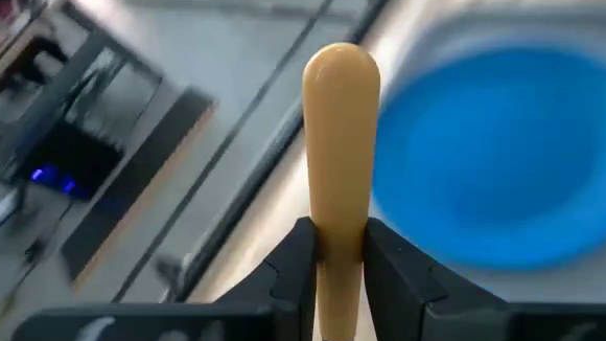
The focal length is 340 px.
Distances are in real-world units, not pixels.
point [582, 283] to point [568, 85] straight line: 0.19 m
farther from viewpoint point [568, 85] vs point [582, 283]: Point [568, 85]
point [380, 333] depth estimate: 0.08 m
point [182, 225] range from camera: 1.84 m
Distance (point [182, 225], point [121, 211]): 0.62 m
